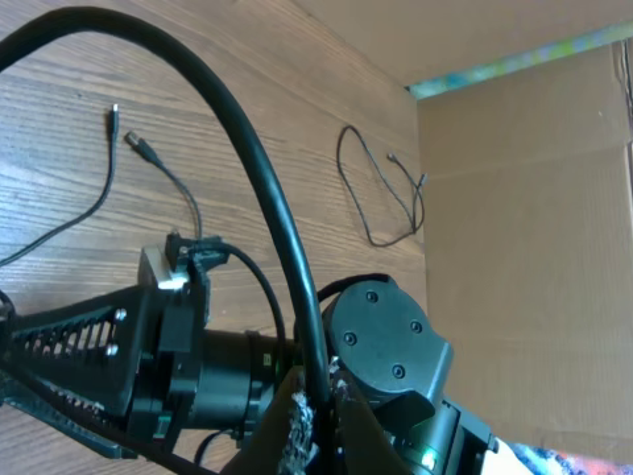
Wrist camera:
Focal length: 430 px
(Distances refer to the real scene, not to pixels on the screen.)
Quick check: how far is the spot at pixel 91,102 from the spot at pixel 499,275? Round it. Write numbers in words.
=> eighty-four centimetres
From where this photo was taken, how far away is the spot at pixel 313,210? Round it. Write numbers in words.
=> seventy-two centimetres
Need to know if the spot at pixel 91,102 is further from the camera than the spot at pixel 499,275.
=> nope
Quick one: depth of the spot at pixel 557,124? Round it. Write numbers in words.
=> ninety centimetres
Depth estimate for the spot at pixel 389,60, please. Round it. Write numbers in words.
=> ninety-three centimetres
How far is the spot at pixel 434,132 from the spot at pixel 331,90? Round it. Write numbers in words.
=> thirty-eight centimetres
